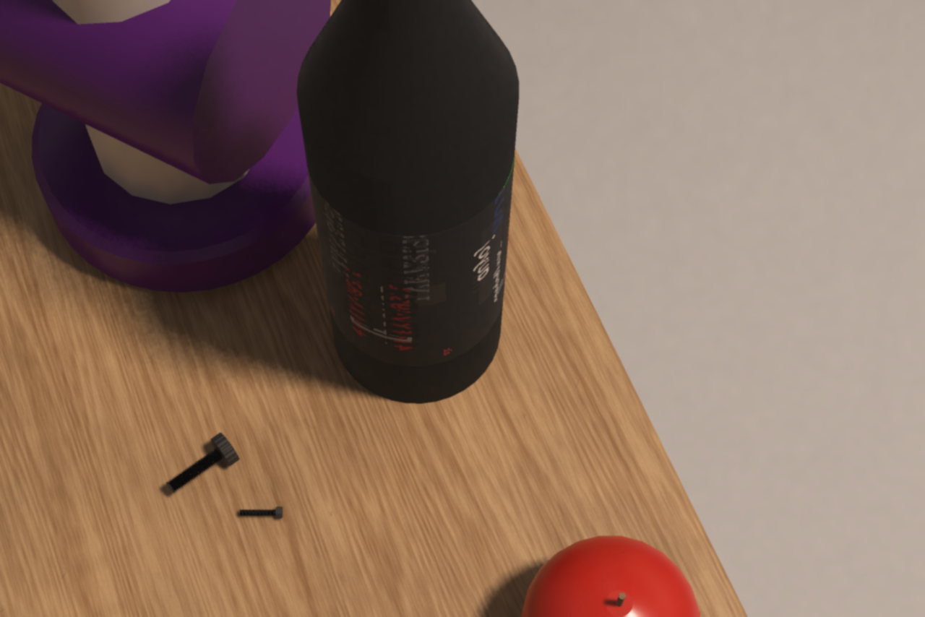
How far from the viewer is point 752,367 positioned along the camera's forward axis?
1602 millimetres

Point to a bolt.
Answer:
[263, 512]

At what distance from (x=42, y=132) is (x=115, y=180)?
4.5cm

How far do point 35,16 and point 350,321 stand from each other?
0.169 m

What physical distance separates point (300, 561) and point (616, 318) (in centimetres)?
103.6

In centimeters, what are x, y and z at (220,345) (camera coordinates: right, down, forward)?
(-10.9, 1.7, 66.7)

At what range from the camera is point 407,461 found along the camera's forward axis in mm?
643

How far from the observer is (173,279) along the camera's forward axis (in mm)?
663

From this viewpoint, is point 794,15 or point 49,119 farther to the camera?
point 794,15

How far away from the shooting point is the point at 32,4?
0.560 m

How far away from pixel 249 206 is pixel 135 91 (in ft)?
0.372

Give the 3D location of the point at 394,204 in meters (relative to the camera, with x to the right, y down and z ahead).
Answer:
(-0.023, -0.035, 0.502)

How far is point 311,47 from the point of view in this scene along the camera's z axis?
0.505 meters

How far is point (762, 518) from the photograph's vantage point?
152.5 cm

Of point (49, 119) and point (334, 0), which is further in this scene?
point (334, 0)

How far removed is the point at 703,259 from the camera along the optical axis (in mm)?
1661

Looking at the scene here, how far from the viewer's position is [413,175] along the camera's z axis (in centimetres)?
48.7

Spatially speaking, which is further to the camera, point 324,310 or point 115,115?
point 324,310
